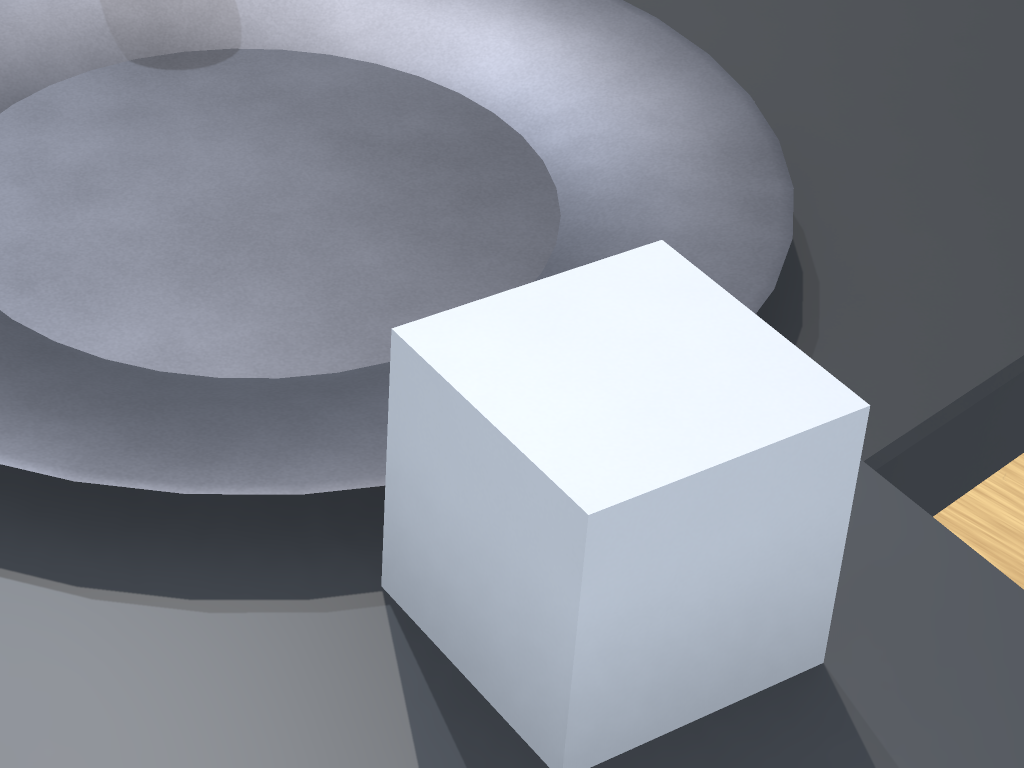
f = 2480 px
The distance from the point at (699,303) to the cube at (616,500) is 5.7 cm.
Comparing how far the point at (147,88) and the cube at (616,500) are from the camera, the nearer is the cube at (616,500).
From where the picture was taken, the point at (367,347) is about 49.9 cm away.
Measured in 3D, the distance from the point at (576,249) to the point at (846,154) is 8.6 cm.
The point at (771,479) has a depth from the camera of 39.9 cm.
